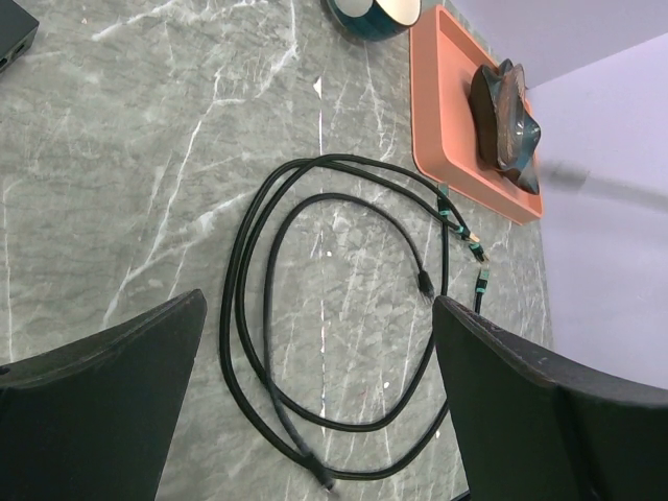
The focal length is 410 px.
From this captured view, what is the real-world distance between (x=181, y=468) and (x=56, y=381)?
0.21 meters

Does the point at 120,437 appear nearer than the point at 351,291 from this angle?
Yes

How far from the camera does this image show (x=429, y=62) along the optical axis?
1.664ft

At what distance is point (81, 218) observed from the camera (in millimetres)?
231

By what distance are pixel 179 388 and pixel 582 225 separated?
2.811 ft

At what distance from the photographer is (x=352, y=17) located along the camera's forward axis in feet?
1.29

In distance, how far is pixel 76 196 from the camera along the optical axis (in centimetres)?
23.1

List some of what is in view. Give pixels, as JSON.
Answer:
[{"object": "black cable", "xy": [232, 313]}]

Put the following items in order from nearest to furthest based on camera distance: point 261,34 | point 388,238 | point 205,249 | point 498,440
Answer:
point 498,440 → point 205,249 → point 261,34 → point 388,238

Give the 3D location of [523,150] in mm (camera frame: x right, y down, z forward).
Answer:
(306, -164, 651)

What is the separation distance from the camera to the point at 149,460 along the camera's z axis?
10.8 cm

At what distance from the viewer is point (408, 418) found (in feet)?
1.37

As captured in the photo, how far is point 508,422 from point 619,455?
0.03 meters

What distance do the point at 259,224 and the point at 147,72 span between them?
127 millimetres

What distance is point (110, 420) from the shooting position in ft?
0.29

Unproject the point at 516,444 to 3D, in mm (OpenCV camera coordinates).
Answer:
(36, 38, 80)

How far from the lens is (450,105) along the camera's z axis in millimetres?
557

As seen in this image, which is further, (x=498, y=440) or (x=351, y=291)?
(x=351, y=291)
